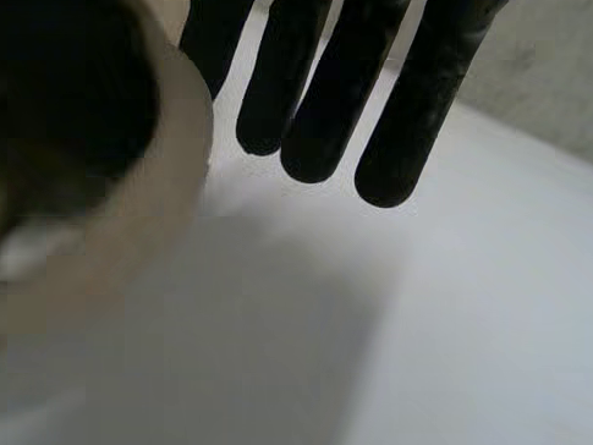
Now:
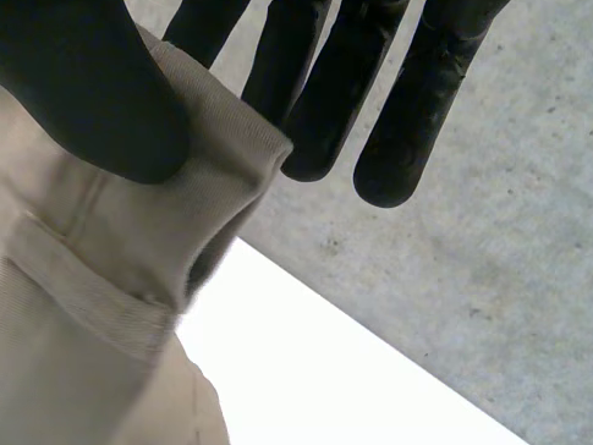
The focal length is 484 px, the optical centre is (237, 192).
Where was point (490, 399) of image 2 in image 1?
out of view
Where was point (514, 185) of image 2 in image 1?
out of view
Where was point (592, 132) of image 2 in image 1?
out of view
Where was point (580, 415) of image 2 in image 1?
out of view
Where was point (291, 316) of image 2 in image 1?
[488, 140]
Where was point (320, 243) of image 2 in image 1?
[505, 58]
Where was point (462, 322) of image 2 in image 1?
out of view
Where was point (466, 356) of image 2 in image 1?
out of view
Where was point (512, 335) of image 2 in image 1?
out of view
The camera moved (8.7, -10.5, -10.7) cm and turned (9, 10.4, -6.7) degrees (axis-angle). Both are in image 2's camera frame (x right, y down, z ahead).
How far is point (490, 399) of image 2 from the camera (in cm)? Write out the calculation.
Match in image 1: out of view, so can't triangulate
Estimated depth ≈ 63.4 cm
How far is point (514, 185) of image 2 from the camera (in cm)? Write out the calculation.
Match in image 1: out of view, so can't triangulate
Estimated depth ≈ 60.0 cm
